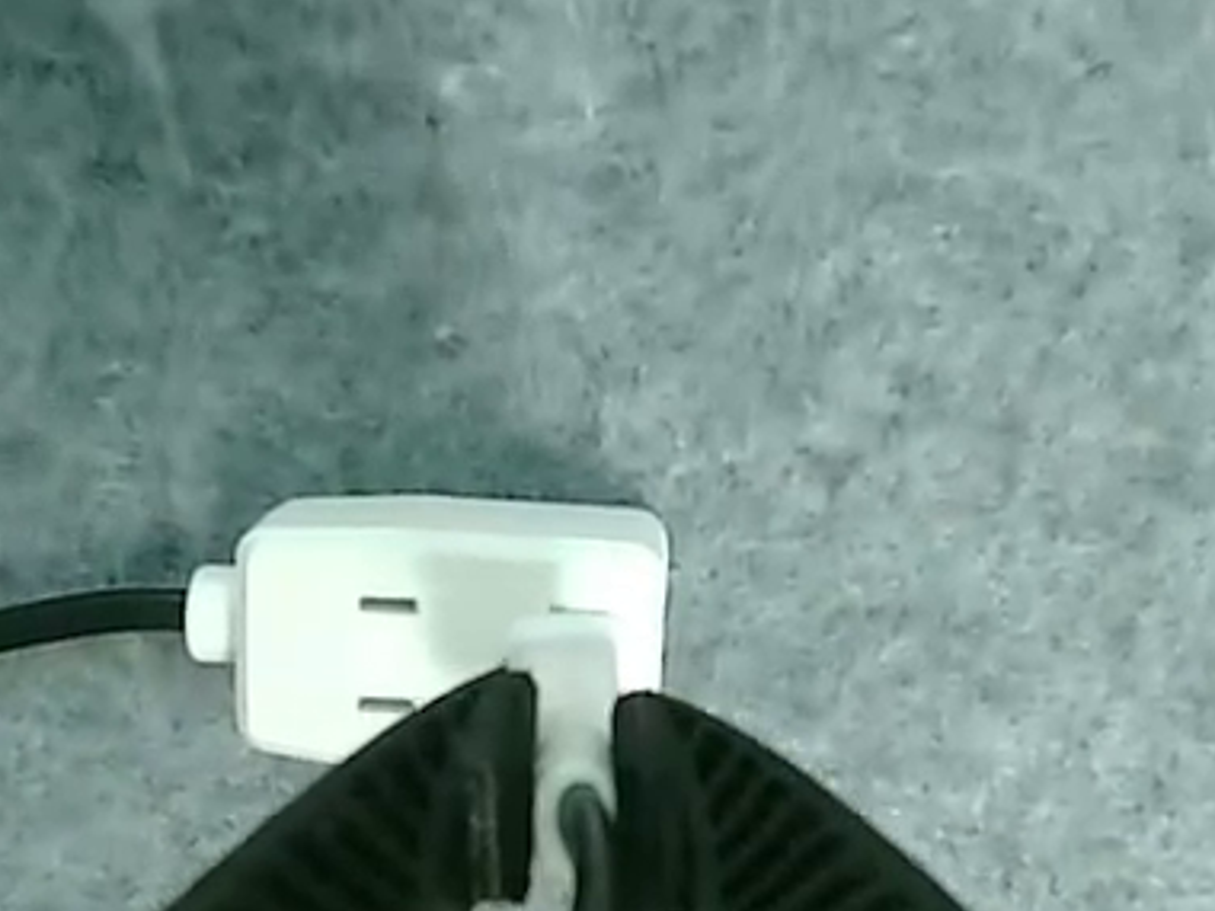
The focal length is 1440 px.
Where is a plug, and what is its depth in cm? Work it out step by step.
Pixel: (359, 602)
Opposite edges: (187, 629), (663, 629)
Span in pixels = 663 - 187 = 476 px
Physical span: about 5.4 cm
Distance from the camera = focal length * physical span / span in pixels = 1440 * 5.4 / 476 = 16.3 cm
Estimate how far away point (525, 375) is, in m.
0.176
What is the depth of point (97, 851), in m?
0.190
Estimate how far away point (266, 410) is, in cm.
17.7
